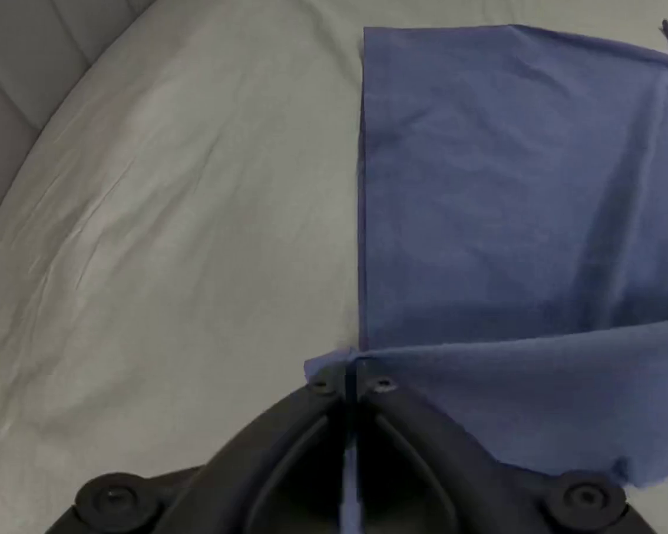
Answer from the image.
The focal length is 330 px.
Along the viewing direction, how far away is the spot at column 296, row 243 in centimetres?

18.6 centimetres.

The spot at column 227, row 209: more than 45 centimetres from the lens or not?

No.

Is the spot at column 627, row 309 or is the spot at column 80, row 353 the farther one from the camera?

The spot at column 80, row 353.

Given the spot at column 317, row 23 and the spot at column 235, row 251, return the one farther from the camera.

The spot at column 317, row 23.

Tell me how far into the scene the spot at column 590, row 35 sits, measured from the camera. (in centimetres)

23.3 centimetres.

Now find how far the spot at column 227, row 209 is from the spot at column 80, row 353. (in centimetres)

14.1 centimetres.

